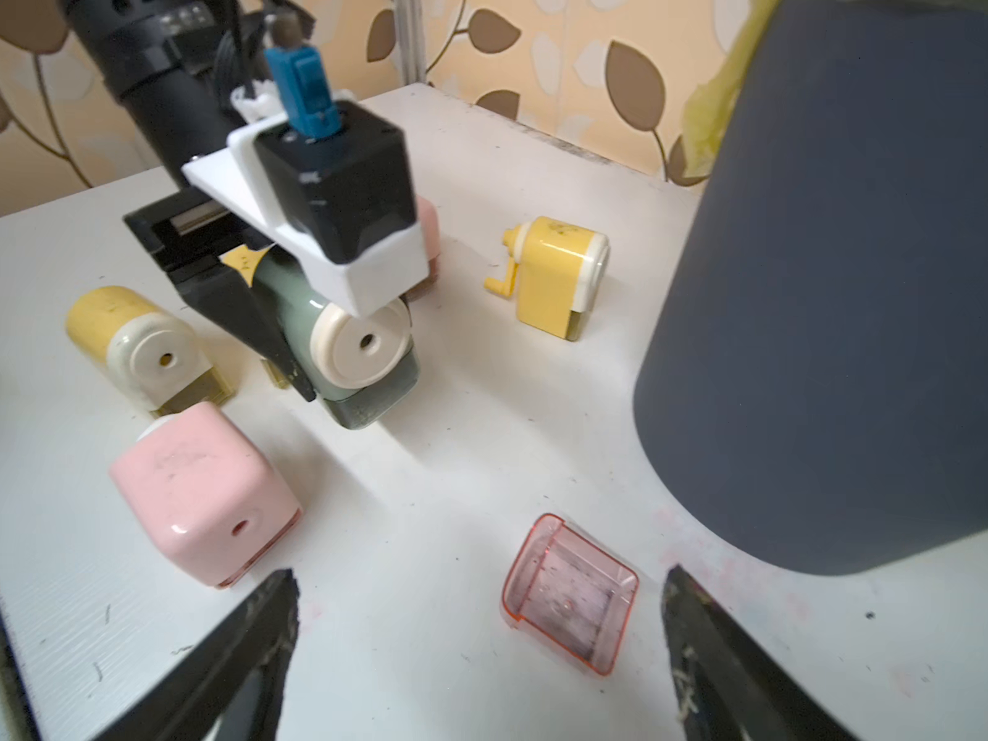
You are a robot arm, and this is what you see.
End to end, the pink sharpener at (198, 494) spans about 83 mm.
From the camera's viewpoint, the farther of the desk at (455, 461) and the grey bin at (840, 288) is the desk.
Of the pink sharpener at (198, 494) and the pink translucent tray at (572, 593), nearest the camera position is the pink sharpener.
